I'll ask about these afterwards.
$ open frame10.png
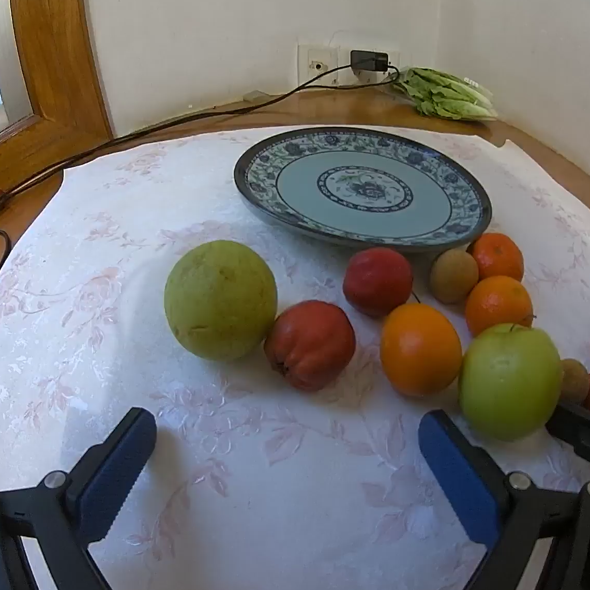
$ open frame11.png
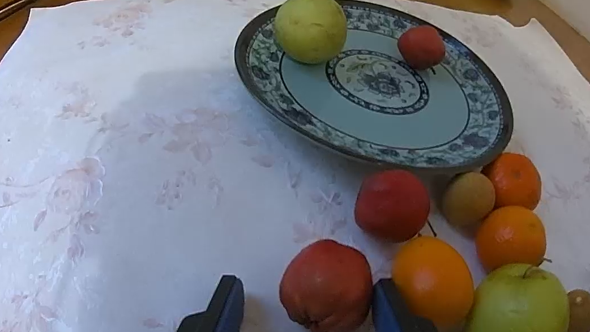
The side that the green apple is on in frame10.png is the right.
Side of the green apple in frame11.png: right.
